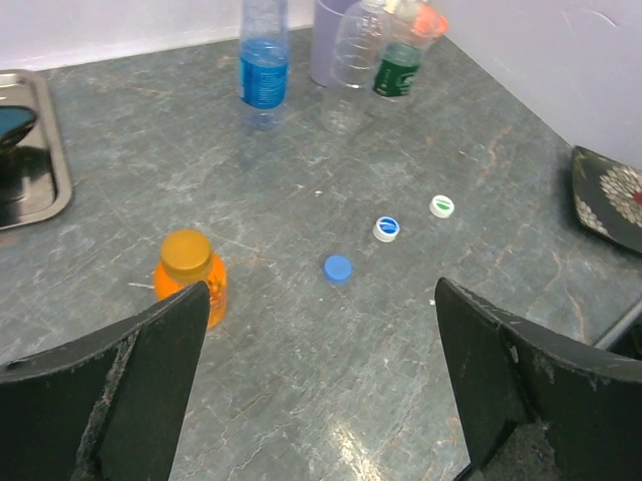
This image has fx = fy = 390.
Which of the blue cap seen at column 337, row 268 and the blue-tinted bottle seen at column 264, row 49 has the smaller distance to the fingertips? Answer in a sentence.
The blue cap, it's closer.
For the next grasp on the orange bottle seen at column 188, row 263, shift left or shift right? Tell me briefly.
Left, I think.
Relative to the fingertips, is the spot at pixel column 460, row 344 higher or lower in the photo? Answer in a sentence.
The spot at pixel column 460, row 344 is lower in the photo.
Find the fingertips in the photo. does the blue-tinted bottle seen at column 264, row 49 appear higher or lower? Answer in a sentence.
In the photo, the blue-tinted bottle seen at column 264, row 49 appears higher than the fingertips.
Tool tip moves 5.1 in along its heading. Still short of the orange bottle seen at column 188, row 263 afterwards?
no
